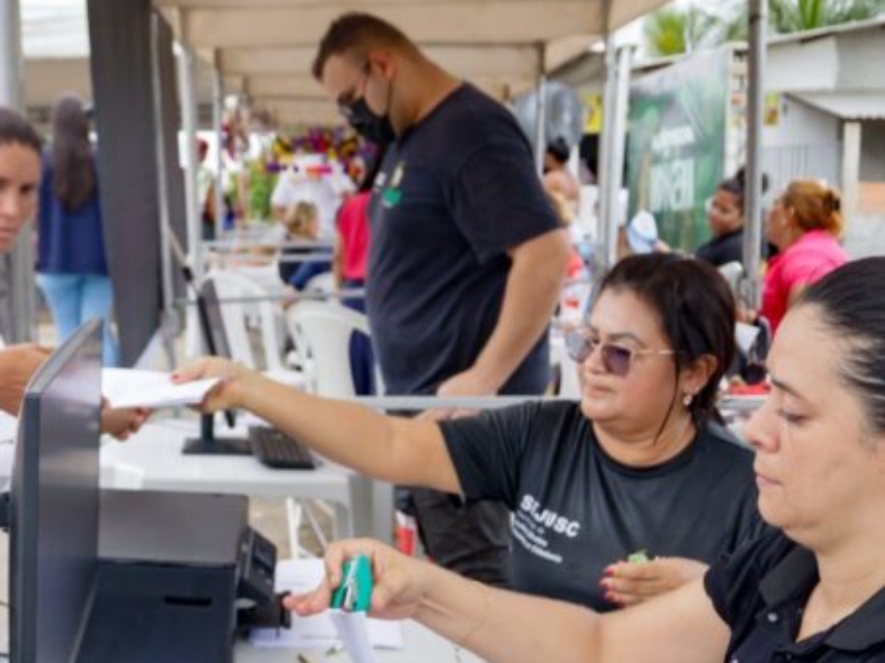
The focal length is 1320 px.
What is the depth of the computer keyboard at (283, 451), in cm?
337.1
